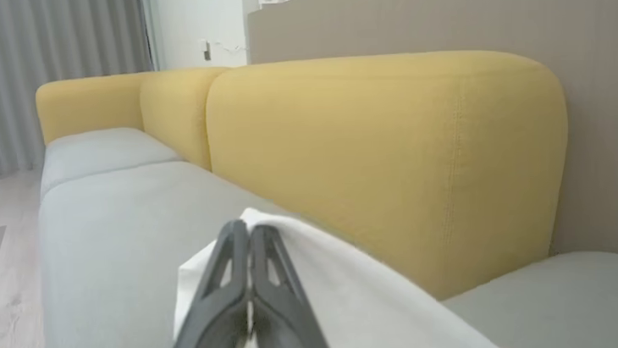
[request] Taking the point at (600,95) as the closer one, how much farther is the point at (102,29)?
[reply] 242.9 centimeters
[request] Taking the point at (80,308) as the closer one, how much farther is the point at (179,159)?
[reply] 106.0 centimeters
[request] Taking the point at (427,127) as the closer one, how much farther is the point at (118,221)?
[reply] 20.5 centimeters
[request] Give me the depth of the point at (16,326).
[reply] 109.4 centimeters
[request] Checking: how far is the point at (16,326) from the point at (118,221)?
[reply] 59.4 centimeters
